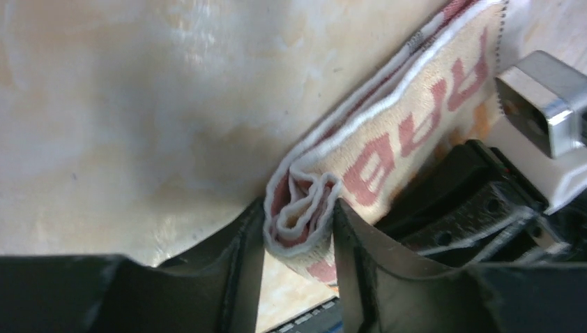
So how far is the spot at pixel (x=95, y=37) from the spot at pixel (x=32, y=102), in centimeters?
I get 2.3 cm.
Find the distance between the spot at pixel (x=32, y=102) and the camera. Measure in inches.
Roughly 3.0 in.
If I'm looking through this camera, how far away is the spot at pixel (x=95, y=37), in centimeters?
7.7 cm or so.
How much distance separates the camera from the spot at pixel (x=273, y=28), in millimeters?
It's roughly 105 mm from the lens.
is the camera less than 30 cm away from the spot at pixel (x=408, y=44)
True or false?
True
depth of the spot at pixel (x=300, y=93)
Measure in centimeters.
I'd say 12.9 cm.
